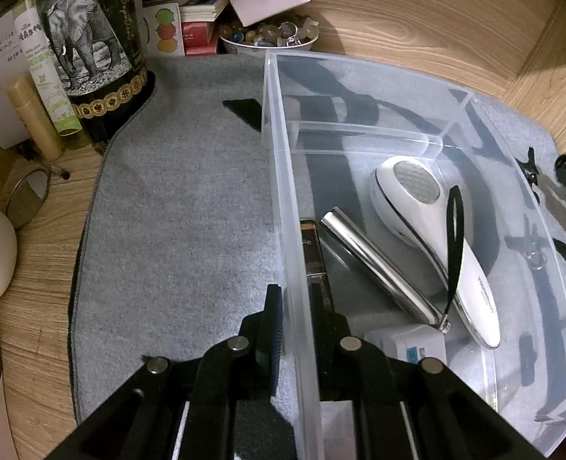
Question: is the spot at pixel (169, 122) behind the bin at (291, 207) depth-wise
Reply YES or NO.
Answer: YES

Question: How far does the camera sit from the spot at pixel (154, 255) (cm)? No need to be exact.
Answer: 14

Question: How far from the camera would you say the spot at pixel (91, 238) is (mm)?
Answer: 141

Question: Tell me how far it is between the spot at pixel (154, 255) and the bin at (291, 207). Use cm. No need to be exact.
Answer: 10

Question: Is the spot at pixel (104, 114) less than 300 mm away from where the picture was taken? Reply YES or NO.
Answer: YES

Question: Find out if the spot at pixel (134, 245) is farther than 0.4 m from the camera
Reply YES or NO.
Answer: NO

